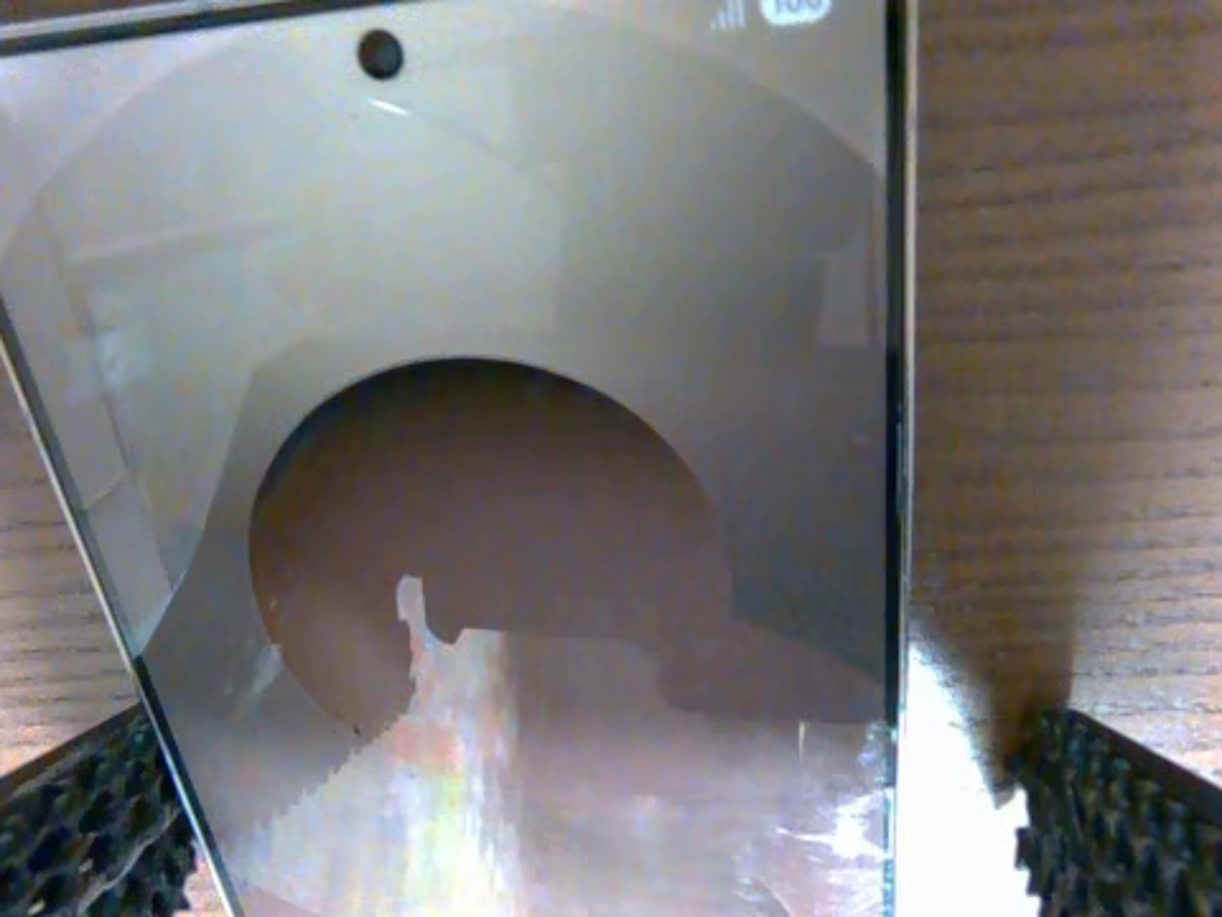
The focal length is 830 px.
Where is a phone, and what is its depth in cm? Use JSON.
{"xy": [439, 266], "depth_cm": 7.5}
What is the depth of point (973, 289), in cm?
7.5
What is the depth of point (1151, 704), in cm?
9.2
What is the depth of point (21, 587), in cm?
8.9
